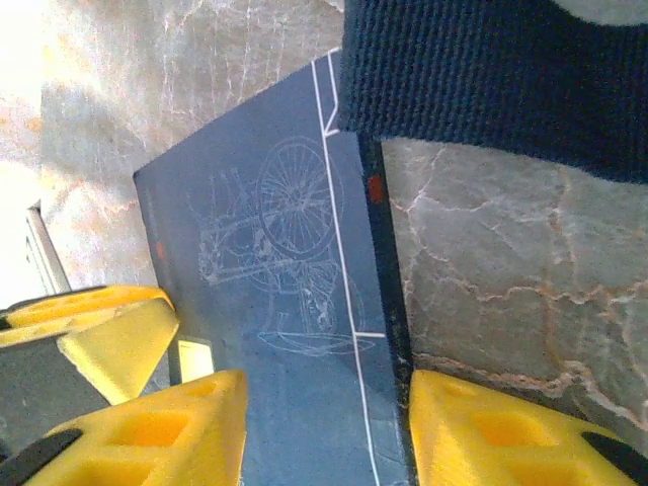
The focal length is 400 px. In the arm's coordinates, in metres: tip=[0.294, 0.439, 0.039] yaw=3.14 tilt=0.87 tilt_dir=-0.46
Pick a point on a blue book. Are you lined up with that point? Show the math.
Blue book: at (266, 213)
Spot straight below the gripper: (364, 372)
Offset right in the picture: about -0.036 m
Offset up in the picture: about 0.041 m
Picture right, in the arm's axes = (cos(yaw), sin(yaw)) = (cos(3.14), sin(3.14)) = (-1.000, 0.002)
Picture up, in the arm's axes = (-sin(yaw), cos(yaw)) = (-0.002, -1.000)
Move = offset right * picture right + offset up * picture up = -0.036 * (-1.000, 0.002) + 0.041 * (-0.002, -1.000) = (0.036, -0.041) m
Goal = tip + move = (0.294, 0.439) + (0.036, -0.041) = (0.330, 0.398) m
Length of the move = sqrt(0.036^2 + (-0.041)^2) = 0.055 m
Lined up (within 0.02 m)? 0.055 >= 0.02, so no
